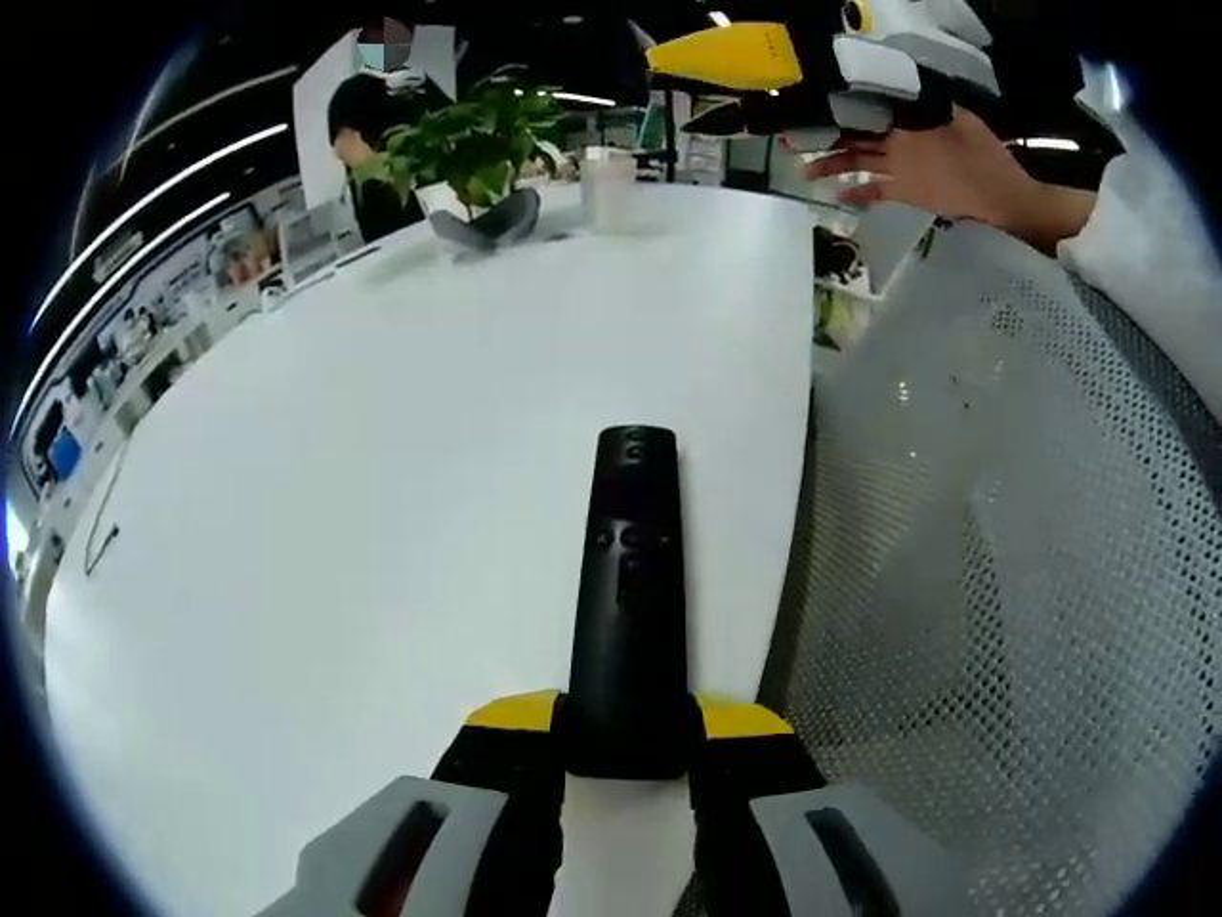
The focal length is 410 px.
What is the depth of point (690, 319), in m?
0.305
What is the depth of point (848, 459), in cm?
18.2
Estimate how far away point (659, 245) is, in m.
0.467
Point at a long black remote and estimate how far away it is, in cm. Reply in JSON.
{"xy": [625, 715], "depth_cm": 9.7}
